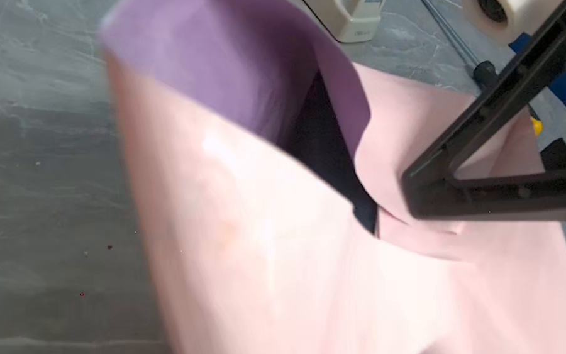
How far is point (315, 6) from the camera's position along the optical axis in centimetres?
40.0

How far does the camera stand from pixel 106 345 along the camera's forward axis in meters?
0.20

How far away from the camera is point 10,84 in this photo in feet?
0.82

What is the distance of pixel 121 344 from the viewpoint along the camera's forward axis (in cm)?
20.2

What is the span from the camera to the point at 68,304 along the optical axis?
20.4 centimetres

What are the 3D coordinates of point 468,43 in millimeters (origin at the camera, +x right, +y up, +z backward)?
(236, 159, -501)

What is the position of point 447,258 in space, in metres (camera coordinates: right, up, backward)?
(0.051, -0.023, -0.125)

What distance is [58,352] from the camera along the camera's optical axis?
0.19 metres

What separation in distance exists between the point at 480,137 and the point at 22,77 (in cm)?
24.7

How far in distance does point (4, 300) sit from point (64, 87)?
116 millimetres

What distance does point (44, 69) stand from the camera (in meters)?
0.26

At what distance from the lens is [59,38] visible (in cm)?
28.0

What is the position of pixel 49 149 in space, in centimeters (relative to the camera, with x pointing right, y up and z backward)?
(-11.8, 1.5, -23.9)

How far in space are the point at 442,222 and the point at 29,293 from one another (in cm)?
17.5

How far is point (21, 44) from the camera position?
26.7 centimetres
